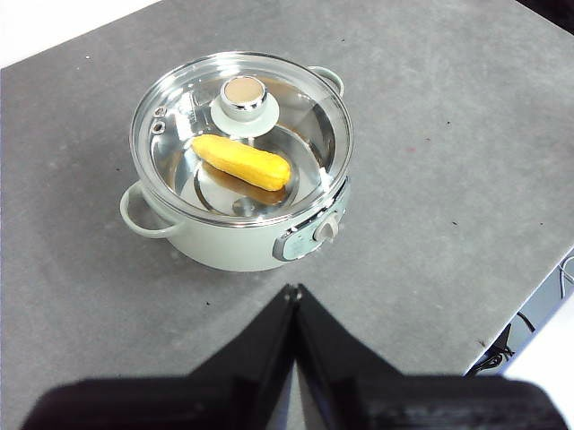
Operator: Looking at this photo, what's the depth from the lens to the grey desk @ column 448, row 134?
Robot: That's 63.8 centimeters.
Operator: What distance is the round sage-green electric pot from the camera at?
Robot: 42.2 centimeters, roughly.
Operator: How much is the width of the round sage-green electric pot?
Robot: About 23.1 centimeters across.
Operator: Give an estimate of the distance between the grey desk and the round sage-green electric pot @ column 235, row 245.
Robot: About 40.3 centimeters, straight-line.
